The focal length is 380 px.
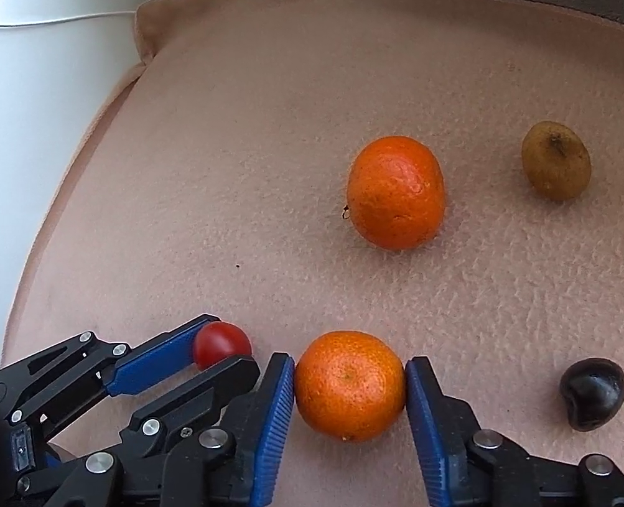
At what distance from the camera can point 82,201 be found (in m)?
0.276

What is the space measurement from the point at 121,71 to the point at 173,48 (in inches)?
2.26

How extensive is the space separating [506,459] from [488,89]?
0.151 metres

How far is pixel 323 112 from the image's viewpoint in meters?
0.188

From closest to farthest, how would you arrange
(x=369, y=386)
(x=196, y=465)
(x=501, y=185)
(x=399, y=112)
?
(x=196, y=465) → (x=369, y=386) → (x=501, y=185) → (x=399, y=112)

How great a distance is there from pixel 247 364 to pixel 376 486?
0.068 metres

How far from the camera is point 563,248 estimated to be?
11.8cm

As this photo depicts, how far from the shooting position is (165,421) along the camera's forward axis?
0.401 ft

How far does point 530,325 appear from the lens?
117 millimetres

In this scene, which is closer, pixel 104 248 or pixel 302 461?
pixel 302 461

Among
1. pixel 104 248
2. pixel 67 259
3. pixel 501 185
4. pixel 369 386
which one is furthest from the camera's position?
pixel 67 259

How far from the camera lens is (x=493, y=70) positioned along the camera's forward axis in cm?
15.1

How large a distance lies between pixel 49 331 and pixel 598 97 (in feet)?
1.242

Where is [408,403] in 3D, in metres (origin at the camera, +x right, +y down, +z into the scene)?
(0.029, 0.047, 0.110)

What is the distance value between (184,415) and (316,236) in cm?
9.2

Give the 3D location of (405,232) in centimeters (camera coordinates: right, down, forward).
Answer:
(3.1, -0.7, 12.6)

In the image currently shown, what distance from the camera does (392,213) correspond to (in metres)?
0.122

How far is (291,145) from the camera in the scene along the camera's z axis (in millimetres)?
190

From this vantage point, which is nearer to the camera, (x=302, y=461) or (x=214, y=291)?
(x=302, y=461)

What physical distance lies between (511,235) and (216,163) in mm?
159

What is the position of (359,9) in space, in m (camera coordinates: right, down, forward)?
(0.026, -0.151, 0.201)

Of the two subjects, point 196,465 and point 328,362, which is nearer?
point 196,465

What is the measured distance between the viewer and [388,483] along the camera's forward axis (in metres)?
0.121
